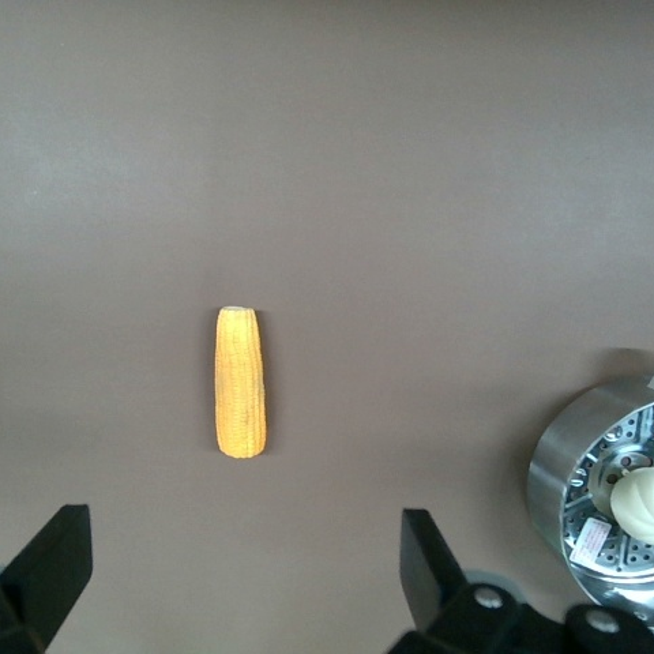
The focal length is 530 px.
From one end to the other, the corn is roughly 15.0 centimeters.
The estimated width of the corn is 4.6 centimeters.
